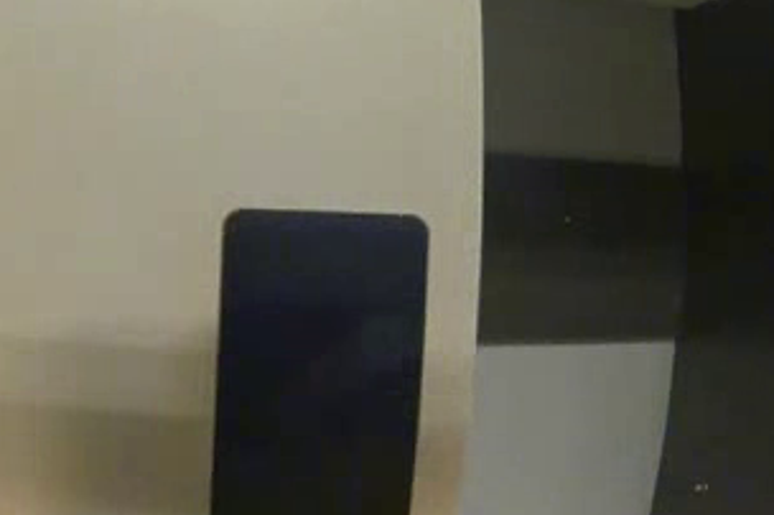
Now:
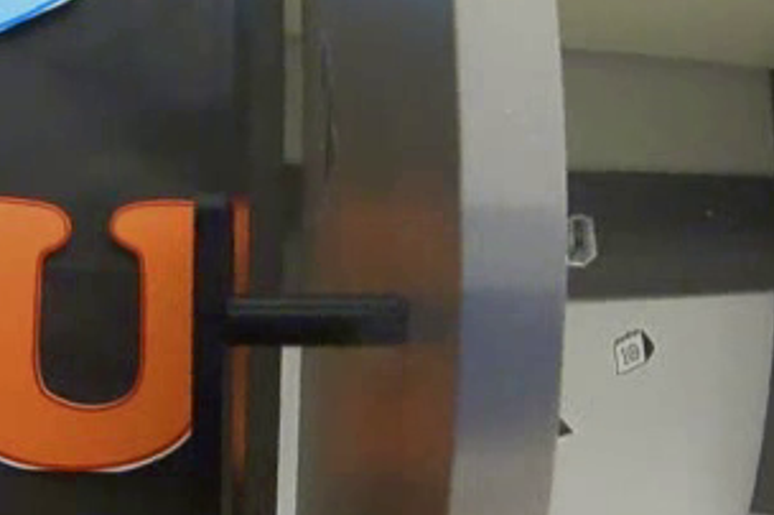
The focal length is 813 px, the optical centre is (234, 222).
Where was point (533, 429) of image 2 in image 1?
moved
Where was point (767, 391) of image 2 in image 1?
[653, 490]
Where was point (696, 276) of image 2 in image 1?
[538, 312]
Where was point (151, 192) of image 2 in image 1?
out of view
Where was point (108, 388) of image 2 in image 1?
out of view
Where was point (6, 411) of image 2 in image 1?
out of view
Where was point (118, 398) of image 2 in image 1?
out of view
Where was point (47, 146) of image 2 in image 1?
out of view
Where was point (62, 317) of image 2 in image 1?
out of view
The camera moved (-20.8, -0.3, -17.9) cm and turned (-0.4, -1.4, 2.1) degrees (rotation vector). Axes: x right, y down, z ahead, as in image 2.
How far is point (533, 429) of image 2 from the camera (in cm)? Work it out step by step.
In image 1: it moved, so can't triangulate
Estimated depth: about 9.9 cm
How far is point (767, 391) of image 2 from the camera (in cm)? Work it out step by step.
In image 1: (653, 490)
Lens distortion: too large to triangulate
Estimated depth: about 61.9 cm
